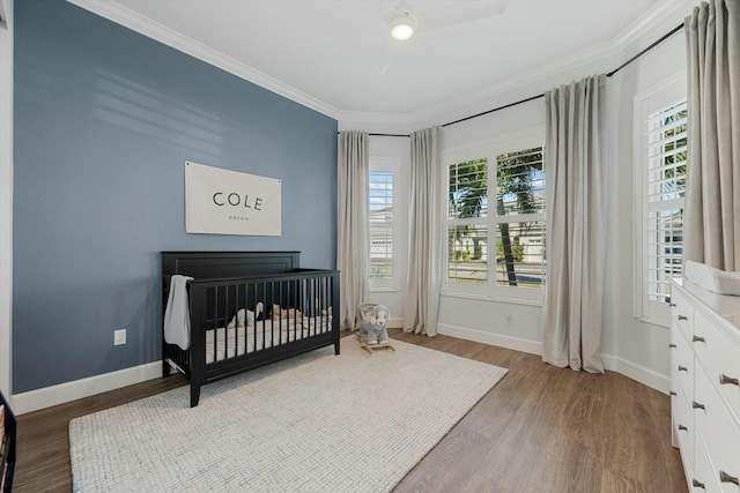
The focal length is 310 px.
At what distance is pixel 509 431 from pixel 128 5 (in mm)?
3674

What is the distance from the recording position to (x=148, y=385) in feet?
7.28

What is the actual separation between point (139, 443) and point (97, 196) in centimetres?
160

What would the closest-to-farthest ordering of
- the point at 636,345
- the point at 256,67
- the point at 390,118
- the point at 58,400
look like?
1. the point at 58,400
2. the point at 636,345
3. the point at 256,67
4. the point at 390,118

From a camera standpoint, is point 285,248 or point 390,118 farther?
point 390,118

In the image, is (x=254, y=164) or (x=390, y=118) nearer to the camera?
(x=254, y=164)

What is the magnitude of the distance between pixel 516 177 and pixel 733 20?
1.64 metres

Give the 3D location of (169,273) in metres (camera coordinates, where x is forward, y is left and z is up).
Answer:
(2.36, 1.55, -0.21)

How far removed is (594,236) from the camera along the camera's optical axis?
251 cm

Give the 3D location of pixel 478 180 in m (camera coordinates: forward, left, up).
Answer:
(3.38, -1.19, 0.73)

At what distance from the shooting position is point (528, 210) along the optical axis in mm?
3014

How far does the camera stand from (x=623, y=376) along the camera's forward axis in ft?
7.85

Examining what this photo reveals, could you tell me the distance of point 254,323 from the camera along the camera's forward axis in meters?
2.35

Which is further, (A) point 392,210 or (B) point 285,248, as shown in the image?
(A) point 392,210

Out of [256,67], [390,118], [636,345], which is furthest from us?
[390,118]

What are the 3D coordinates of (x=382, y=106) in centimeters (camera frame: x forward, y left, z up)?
(366, -15, 167)

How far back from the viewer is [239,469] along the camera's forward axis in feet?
4.54

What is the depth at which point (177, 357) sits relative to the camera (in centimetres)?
218

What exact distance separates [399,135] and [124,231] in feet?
9.91

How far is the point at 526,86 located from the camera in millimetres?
2990

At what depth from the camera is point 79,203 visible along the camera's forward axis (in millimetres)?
2010

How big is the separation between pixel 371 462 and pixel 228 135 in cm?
275

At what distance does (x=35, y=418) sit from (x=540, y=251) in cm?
388
